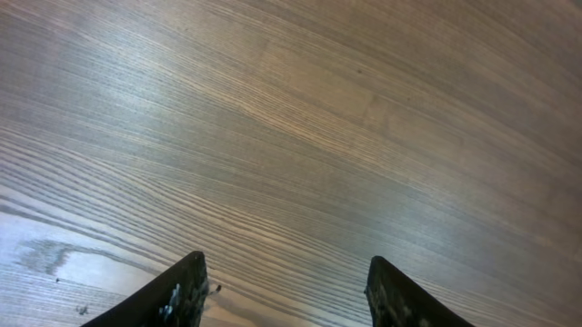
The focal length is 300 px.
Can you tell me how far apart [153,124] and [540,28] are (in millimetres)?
609

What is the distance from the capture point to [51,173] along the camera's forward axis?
34.3cm

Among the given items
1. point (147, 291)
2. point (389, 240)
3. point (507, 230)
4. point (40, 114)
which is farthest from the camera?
point (507, 230)

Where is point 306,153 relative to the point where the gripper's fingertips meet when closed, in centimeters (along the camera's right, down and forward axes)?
(2.2, -4.9, 31.2)

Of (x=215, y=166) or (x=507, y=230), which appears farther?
(x=507, y=230)

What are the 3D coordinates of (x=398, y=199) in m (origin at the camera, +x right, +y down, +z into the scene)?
(0.161, 0.053, 0.443)

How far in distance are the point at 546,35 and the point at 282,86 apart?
448mm

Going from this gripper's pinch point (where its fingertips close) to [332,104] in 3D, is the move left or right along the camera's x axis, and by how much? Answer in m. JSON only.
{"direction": "right", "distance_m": 0.057}

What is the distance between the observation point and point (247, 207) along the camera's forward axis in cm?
39.6

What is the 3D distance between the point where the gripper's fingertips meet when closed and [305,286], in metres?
0.358

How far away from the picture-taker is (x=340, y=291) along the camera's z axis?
17.15 inches

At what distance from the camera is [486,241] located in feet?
1.590

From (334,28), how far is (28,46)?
0.365 metres

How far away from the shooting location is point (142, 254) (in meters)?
0.373

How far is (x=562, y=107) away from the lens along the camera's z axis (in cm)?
49.5

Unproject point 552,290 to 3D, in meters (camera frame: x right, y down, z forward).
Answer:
(0.468, 0.226, 0.525)

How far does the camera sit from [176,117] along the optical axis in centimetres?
36.8

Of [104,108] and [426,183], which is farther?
[426,183]

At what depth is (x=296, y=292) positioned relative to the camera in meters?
0.421

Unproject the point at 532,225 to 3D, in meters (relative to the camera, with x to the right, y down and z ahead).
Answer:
(0.415, 0.106, 0.503)

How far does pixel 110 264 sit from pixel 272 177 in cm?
23.0

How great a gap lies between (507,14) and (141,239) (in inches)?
24.79

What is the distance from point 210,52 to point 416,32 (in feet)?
0.964

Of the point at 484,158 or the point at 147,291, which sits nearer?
the point at 147,291

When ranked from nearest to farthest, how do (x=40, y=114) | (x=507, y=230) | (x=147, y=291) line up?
(x=147, y=291)
(x=40, y=114)
(x=507, y=230)

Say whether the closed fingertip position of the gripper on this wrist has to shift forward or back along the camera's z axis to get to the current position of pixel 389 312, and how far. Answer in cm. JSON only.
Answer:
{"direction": "back", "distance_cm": 1.7}

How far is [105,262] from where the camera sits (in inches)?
14.34
